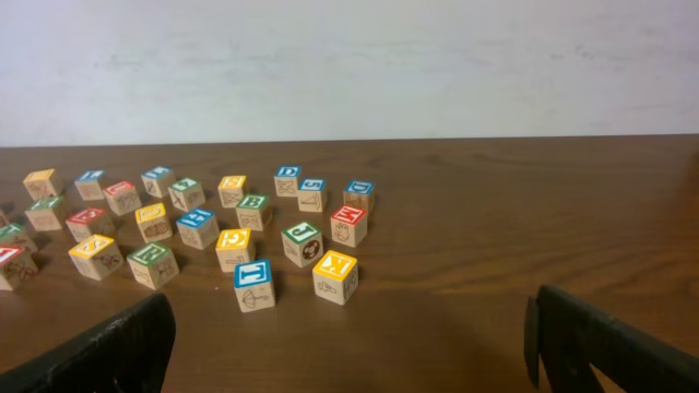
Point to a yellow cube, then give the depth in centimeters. (334, 276), 29.8 cm
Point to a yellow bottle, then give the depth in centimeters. No yellow bottle visible
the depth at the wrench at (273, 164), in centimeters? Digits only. Not visible
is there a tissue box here No
